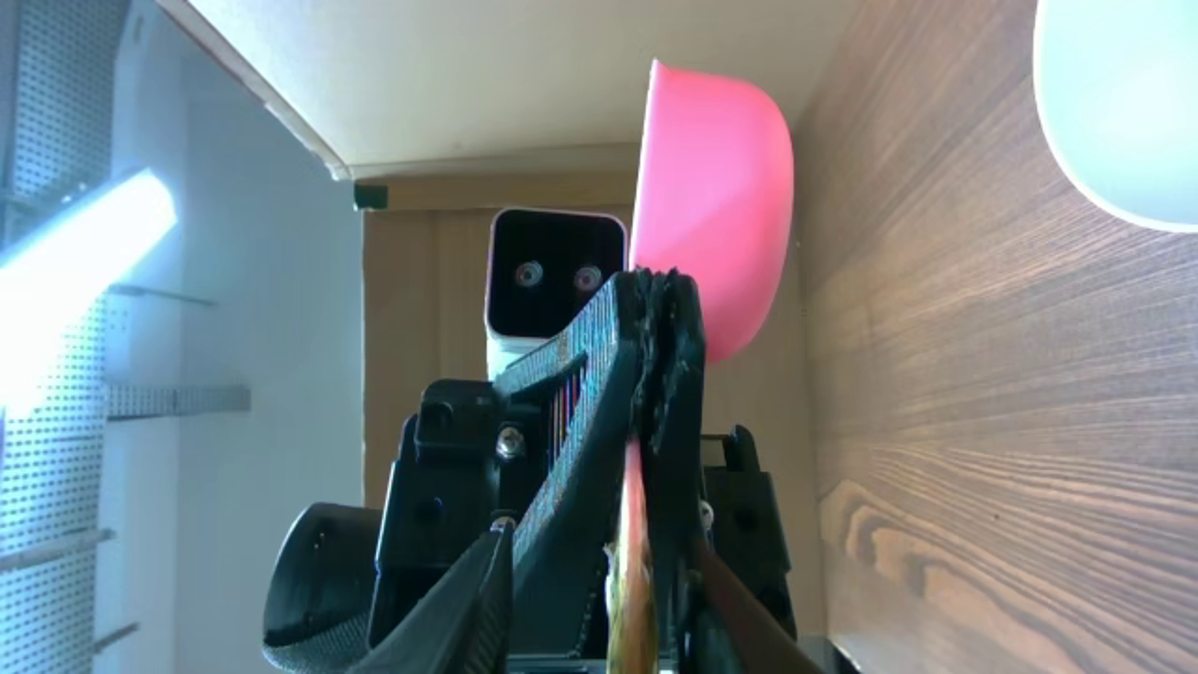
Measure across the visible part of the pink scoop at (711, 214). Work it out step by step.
True span ≈ 3.2 cm
Edges: (635, 206), (789, 223)
Span in the image = √((789 − 635)² + (223 − 206)²) = 155 px
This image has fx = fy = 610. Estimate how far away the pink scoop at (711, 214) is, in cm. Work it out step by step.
Distance = focal length × true span ÷ span in the image = 610 × 3.2 ÷ 155 = 12.6 cm
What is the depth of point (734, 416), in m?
0.947
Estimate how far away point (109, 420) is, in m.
2.145
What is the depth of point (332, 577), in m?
0.200
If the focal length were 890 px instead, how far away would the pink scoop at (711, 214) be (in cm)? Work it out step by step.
Distance = focal length × true span ÷ span in the image = 890 × 3.2 ÷ 155 = 18.4 cm
